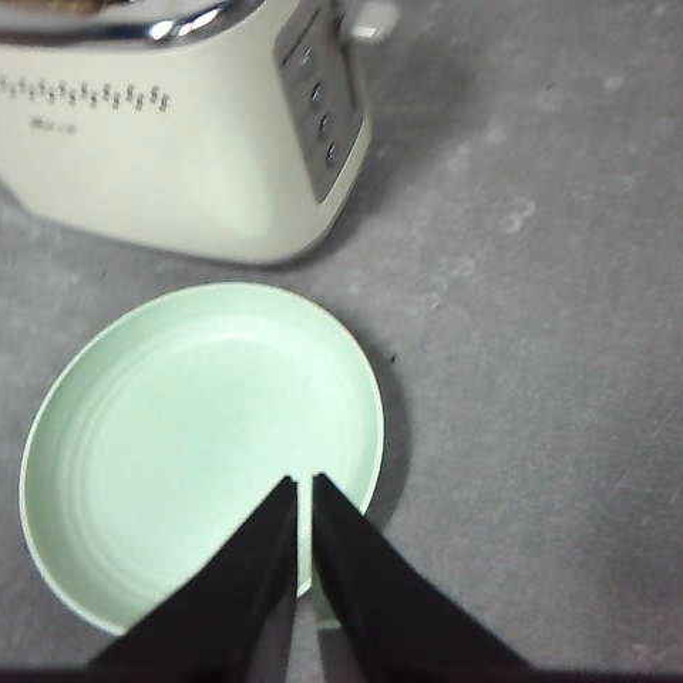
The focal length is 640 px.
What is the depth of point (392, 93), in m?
0.487
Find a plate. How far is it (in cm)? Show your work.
Location: (228, 387)
Endpoints: (20, 491), (380, 410)
Apparent size = √((380 - 20)² + (491 - 410)²) = 369 px
Real size ≈ 19.7 cm
Depth = focal length × real size / apparent size = 640 × 19.7 / 369 = 34.2 cm
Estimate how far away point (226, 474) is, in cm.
35.0
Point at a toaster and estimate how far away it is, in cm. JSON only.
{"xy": [194, 127], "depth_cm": 31.2}
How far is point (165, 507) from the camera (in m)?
0.347
